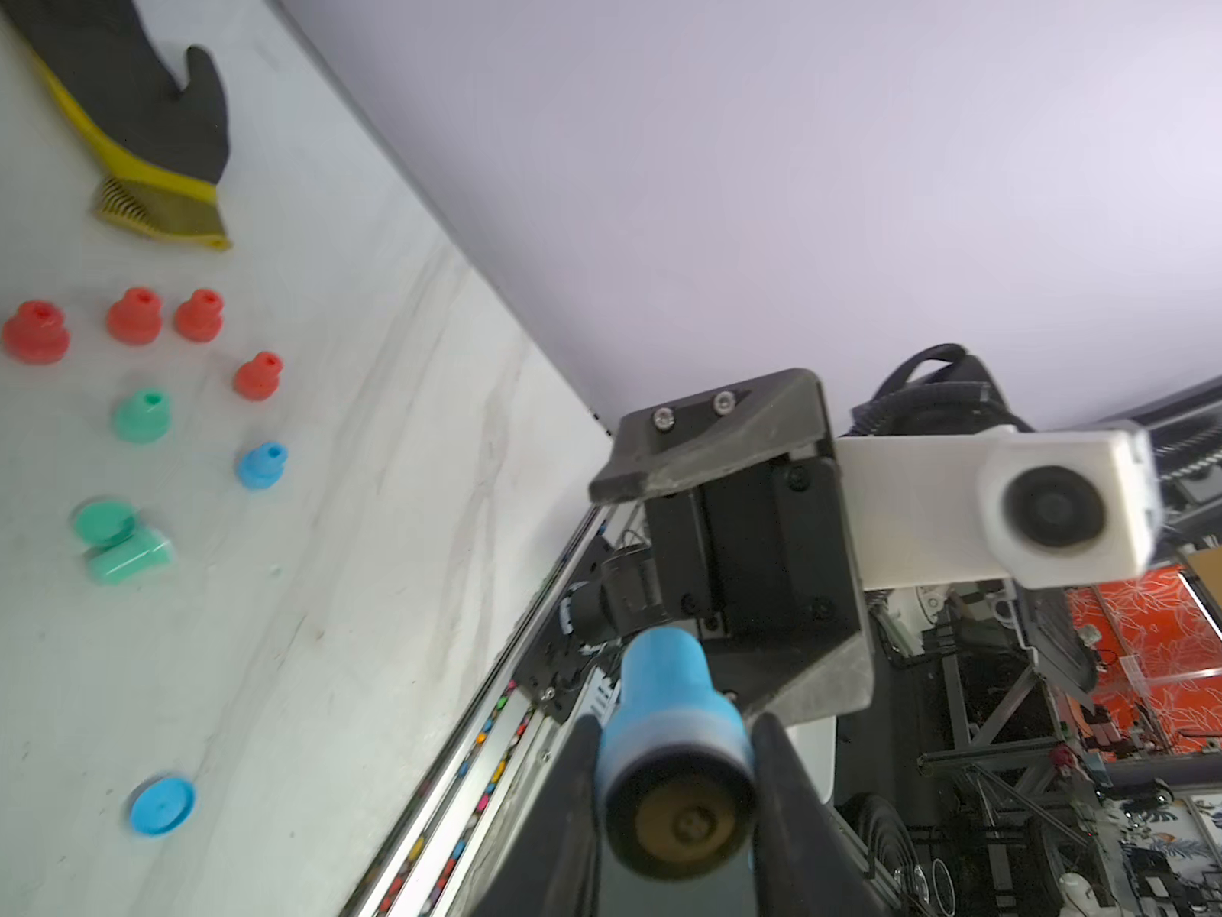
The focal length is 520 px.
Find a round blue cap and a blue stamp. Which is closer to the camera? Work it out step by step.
Round blue cap: pixel (162, 803), depth ~ 29.3 cm
Blue stamp: pixel (667, 698), depth ~ 8.7 cm
Comparison: 8.7 < 29.3
Answer: blue stamp
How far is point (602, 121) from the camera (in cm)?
59.8
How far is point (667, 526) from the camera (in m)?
0.19
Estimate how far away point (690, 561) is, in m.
0.18
